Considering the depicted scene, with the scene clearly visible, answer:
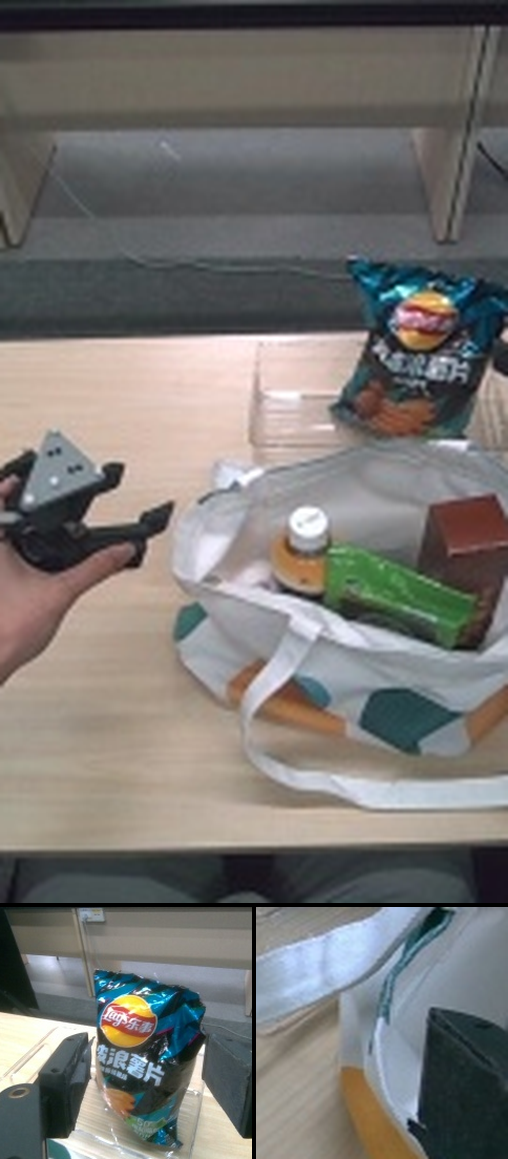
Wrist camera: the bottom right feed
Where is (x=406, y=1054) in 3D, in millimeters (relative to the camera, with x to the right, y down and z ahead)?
(5, 5, 149)

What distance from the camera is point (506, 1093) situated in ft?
0.28

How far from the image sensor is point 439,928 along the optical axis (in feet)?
0.54

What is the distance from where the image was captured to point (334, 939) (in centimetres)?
18.7

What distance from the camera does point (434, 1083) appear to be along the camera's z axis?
103 mm

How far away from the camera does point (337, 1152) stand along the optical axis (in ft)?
0.86

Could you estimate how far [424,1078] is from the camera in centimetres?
11.0

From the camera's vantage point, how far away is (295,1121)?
0.27 m

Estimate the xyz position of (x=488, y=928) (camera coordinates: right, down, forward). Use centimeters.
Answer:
(5.6, -5.8, 32.9)

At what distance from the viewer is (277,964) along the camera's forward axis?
194 millimetres

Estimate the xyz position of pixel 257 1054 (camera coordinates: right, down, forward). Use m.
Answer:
(-0.066, 0.012, 0.295)

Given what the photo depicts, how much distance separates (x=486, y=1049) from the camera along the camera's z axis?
0.305ft
